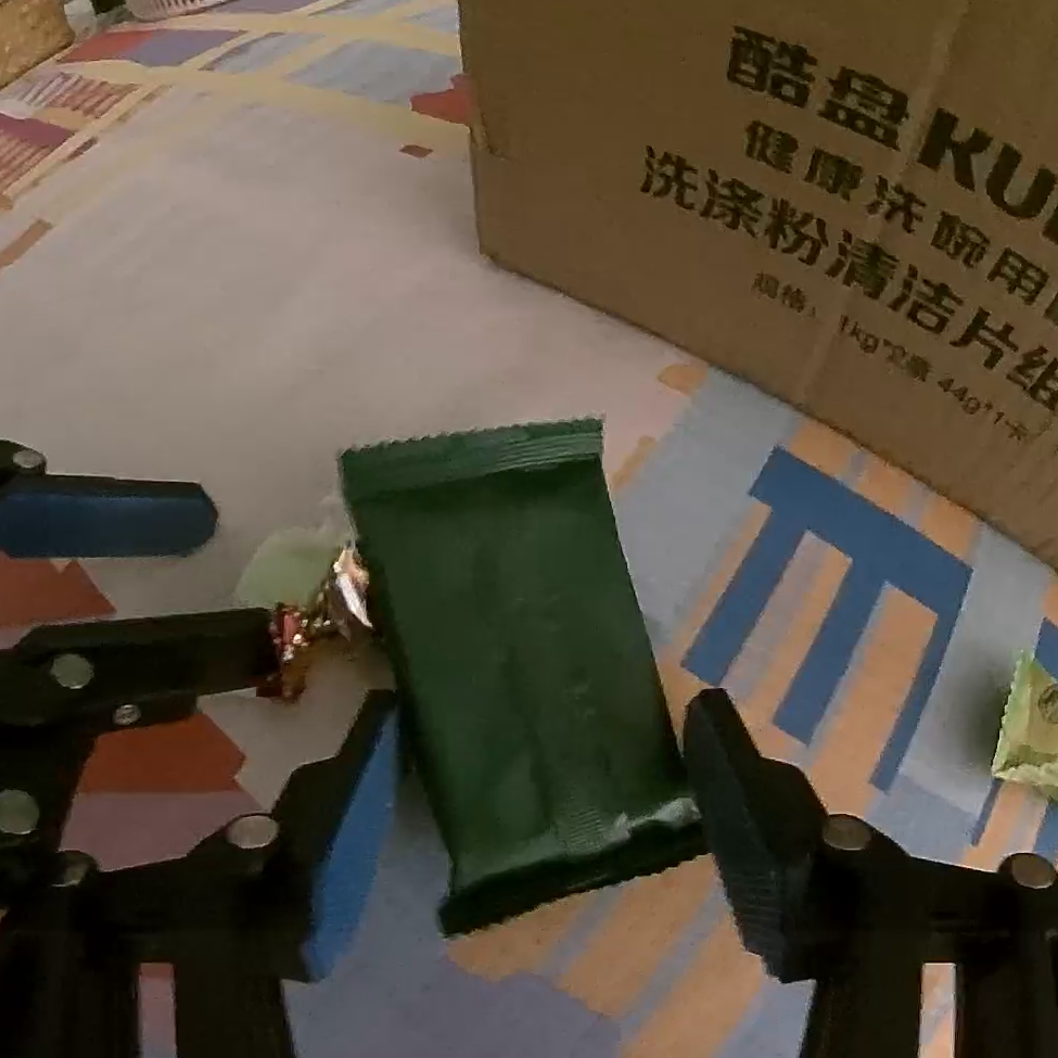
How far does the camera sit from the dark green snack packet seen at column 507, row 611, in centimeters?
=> 11.6 centimeters.
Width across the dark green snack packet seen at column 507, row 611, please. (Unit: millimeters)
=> 45 millimeters.
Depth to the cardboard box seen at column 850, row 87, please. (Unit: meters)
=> 0.086 meters.
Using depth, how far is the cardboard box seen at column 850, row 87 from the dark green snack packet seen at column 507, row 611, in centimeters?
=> 11.0 centimeters.
